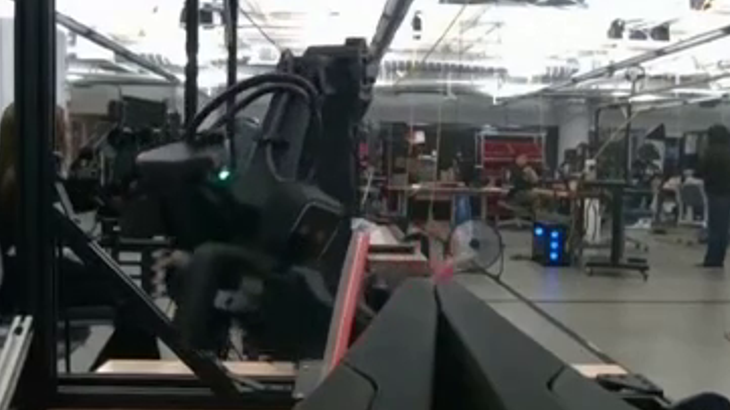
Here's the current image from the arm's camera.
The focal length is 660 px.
Prompt: Ranking the point at (37,352) and the point at (128,29) by distance from the camera, which comes out farther?
Response: The point at (128,29) is further away.

Prompt: Depth to the point at (468,1), please.
Response: Depth: 5.32 m.

Prompt: Taking depth into account, what's the distance between the point at (710,370) and the point at (522,192)?
Response: About 2.33 m apart.

